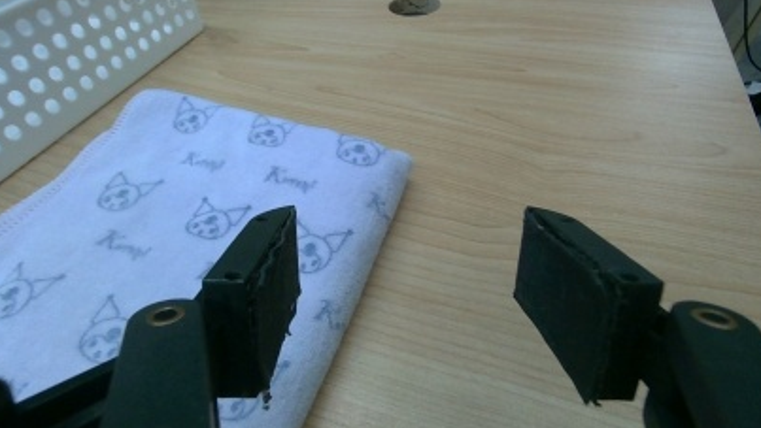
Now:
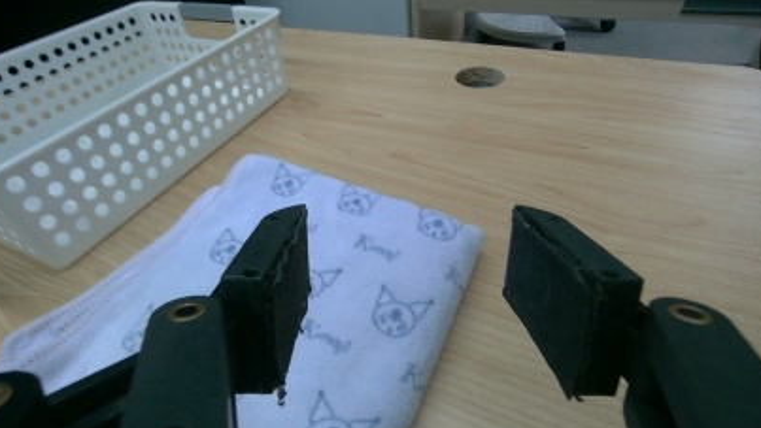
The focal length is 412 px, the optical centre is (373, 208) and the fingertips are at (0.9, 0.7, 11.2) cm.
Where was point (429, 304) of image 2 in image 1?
[348, 234]
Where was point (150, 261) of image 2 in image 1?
[23, 214]
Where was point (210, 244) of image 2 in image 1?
[97, 190]
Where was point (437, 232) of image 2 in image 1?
[358, 158]
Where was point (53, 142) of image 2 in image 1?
out of view
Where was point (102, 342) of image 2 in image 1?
out of view
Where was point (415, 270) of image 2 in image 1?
[333, 199]
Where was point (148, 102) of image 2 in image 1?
[12, 31]
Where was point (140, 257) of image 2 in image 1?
[13, 212]
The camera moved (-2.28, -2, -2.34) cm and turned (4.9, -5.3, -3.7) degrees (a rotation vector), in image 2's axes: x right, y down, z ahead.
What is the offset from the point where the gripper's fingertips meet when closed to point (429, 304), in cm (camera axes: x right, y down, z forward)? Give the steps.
In image 1: (348, 234)
Lens distortion: small
With the camera's turn undone = (348, 234) rotated by (-4.9, 5.3, 3.7) degrees = (383, 269)
Disparity in x = 383 - 429 = -46 px
Pixels from centre = 383 - 373 = 10 px
Depth = (focal length × move right - pixels from centre × move ahead) / disparity = (412 × (-2.28) - 10 × (-2.34)) / (-46) = (-939.36 - (-23.4)) / (-46) = -915.96 / (-46) = 19.9 cm
Right of the camera = (x - centre x) × depth / focal length = (429 - 373) × 19.9 / 412 = 2.7 cm
Down from the camera = (y - centre y) × depth / focal length = (304 - 208) × 19.9 / 412 = 4.6 cm
Offset = (right, down, depth) - fingertips = (2.7, 4.6, 19.9) - (0.9, 0.7, 11.2) = (1.8, 3.9, 8.7) cm
Between the fingers? no
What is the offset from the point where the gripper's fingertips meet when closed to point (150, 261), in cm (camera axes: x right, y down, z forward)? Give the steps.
In image 1: (23, 214)
Lens distortion: small
With the camera's turn undone = (23, 214) rotated by (-4.9, 5.3, 3.7) degrees = (82, 228)
Disparity in x = 82 - 150 = -68 px
Pixels from centre = 82 - 373 = -291 px
Depth = (focal length × move right - pixels from centre × move ahead) / disparity = (412 × (-2.28) - (-291) × (-2.34)) / (-68) = (-939.36 - 680.94) / (-68) = -1620.3 / (-68) = 23.8 cm
Right of the camera = (x - centre x) × depth / focal length = (150 - 373) × 23.8 / 412 = -12.9 cm
Down from the camera = (y - centre y) × depth / focal length = (261 - 208) × 23.8 / 412 = 3.1 cm
Offset = (right, down, depth) - fingertips = (-12.9, 3.1, 23.8) - (0.9, 0.7, 11.2) = (-13.8, 2.4, 12.6) cm
Between the fingers? no
